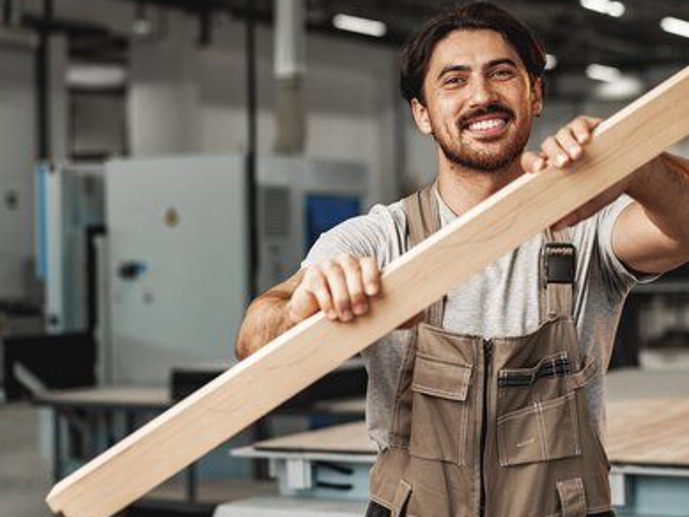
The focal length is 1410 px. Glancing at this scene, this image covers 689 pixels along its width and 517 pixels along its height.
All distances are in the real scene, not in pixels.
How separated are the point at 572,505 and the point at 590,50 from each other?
15.8 meters

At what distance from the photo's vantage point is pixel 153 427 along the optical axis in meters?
1.44

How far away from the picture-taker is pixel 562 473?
1753 mm

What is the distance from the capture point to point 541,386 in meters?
1.77

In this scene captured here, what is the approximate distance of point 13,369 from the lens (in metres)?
6.78

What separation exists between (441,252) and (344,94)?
15150 millimetres

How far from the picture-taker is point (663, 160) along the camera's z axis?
1656mm

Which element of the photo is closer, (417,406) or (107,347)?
(417,406)

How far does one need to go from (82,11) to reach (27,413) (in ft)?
13.9

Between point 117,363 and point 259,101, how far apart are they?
765 cm

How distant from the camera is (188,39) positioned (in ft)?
46.6

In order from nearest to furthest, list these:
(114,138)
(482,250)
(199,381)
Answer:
(482,250)
(199,381)
(114,138)

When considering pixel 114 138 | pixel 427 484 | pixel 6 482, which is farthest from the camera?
pixel 114 138

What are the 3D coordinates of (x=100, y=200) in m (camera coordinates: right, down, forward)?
(-1.43, -0.34, 8.31)

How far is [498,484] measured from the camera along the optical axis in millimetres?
1757

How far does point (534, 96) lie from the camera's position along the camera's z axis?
1808mm

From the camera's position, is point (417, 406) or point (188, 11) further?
point (188, 11)

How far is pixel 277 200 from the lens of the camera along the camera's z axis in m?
7.72

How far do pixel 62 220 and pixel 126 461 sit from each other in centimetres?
697

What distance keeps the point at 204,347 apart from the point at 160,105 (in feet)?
21.6

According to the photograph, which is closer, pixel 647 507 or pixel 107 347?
pixel 647 507

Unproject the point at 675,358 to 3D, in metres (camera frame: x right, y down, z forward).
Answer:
(3.09, 0.94, 13.00)

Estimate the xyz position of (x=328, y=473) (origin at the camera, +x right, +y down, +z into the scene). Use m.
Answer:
(-0.04, 0.49, 3.23)
